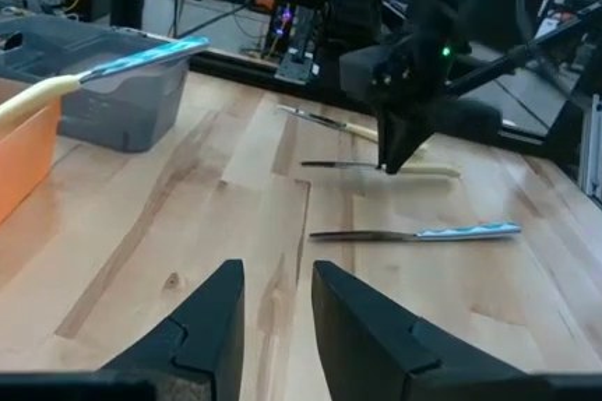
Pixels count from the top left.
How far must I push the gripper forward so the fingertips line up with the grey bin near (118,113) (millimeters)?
337 millimeters

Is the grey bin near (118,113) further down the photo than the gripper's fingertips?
No

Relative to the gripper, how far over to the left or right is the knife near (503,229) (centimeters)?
Right 25.1 centimeters

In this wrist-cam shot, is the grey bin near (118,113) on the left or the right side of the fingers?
Left

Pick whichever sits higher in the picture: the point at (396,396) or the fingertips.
The fingertips

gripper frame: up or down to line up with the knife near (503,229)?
Down

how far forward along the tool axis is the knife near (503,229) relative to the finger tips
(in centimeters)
31.3 centimeters

